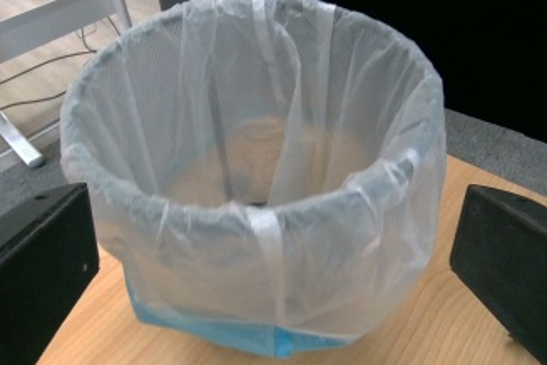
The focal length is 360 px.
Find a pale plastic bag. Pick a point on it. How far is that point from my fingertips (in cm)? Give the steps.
Where the fingertips would meet: at (283, 207), depth ~ 11.2 cm
Pale plastic bag: at (255, 131), depth ~ 38.9 cm
Forward = object depth - fingertip depth = 38.9 - 11.2 = 27.7 cm
Right of the fingertips ~ -0.5 cm
Down from the fingertips ~ -7.7 cm
Straight-line distance = sqrt(forward**2 + right**2 + down**2) = sqrt(27.7**2 + (-0.5)**2 + (-7.7)**2) = 28.8 cm
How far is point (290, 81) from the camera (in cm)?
33.3
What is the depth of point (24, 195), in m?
1.377
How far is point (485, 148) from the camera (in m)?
1.353
